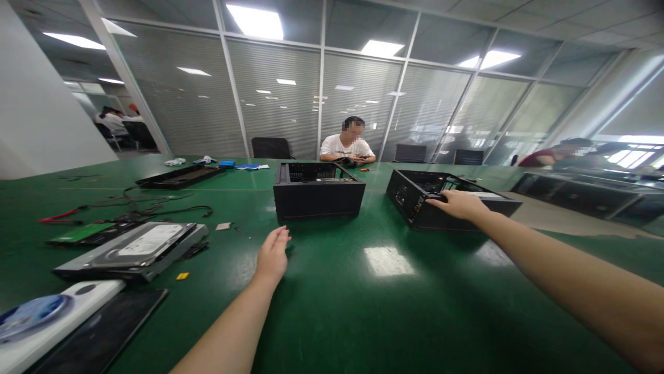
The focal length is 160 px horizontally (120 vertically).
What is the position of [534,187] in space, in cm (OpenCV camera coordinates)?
(122.1, -4.1, 98.6)

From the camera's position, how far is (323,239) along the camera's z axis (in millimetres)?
459

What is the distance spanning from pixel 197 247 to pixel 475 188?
936 mm

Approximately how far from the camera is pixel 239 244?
0.43m

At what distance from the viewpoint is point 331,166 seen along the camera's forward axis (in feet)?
2.73

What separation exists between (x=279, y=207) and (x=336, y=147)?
1323 mm

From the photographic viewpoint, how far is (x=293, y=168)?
2.617 ft

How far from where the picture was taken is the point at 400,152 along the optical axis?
234.4 cm

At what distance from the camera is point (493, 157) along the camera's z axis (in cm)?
485.9

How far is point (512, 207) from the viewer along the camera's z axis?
0.47m

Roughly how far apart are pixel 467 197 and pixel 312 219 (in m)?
0.44

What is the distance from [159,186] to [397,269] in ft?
3.44

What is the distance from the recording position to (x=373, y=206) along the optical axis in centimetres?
70.5

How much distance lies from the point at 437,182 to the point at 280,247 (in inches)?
31.66

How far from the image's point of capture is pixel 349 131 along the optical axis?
1.38 meters

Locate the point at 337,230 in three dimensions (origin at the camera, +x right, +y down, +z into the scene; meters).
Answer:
(0.009, 0.157, 0.508)

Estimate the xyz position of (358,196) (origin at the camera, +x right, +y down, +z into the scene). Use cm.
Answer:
(8.0, 1.7, 54.7)

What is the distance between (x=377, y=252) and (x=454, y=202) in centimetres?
25.5
